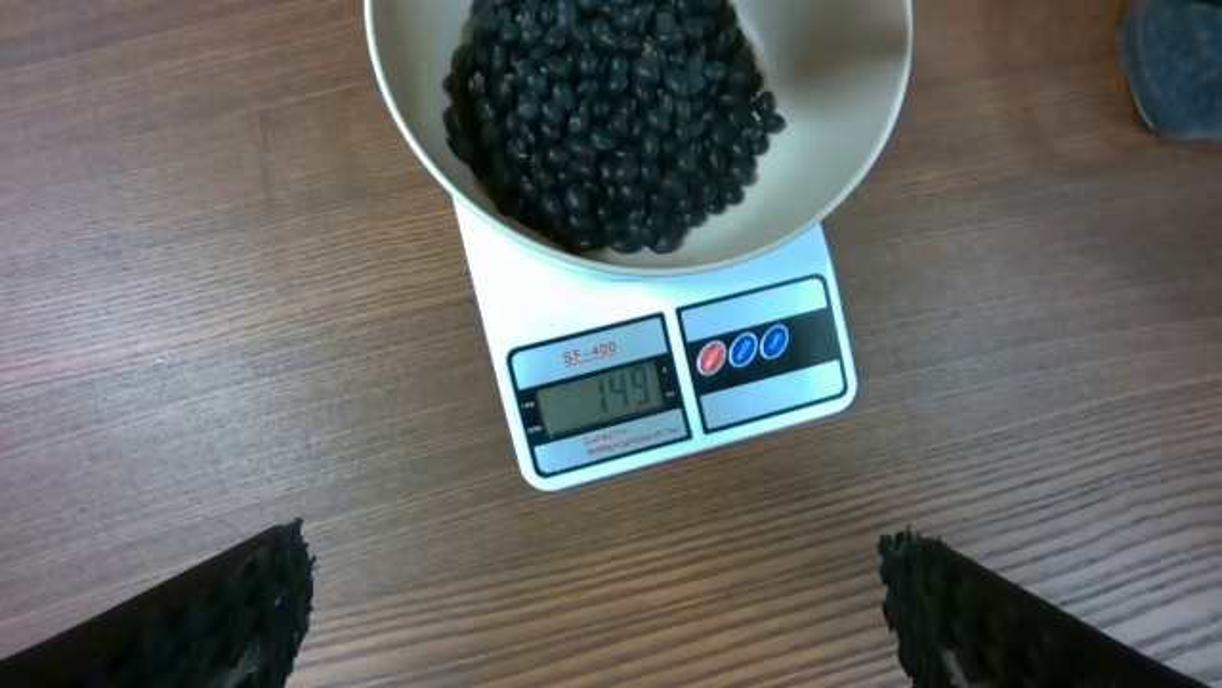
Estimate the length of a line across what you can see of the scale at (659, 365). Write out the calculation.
Physical size ~ 15.0 cm
Opposite edges: (491, 351), (831, 269)
Apparent size = sqrt((831 - 491)**2 + (351 - 269)**2) = 350 px
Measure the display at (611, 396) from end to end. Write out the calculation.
Physical size ~ 5.0 cm
Opposite edges: (540, 415), (657, 384)
Apparent size = sqrt((657 - 540)**2 + (415 - 384)**2) = 121 px
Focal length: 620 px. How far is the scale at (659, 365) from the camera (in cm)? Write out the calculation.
Depth = focal length * physical size / apparent size = 620 * 15.0 / 350 = 26.6 cm
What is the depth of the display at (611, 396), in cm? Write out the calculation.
Depth = focal length * physical size / apparent size = 620 * 5.0 / 121 = 25.6 cm
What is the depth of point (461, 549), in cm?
26.9
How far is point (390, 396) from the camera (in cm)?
27.1
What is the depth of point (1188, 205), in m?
0.316
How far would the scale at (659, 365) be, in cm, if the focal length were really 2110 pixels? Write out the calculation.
Depth = focal length * physical size / apparent size = 2110 * 15.0 / 350 = 90.4 cm
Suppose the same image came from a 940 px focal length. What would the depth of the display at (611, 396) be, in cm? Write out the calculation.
Depth = focal length * physical size / apparent size = 940 * 5.0 / 121 = 38.8 cm
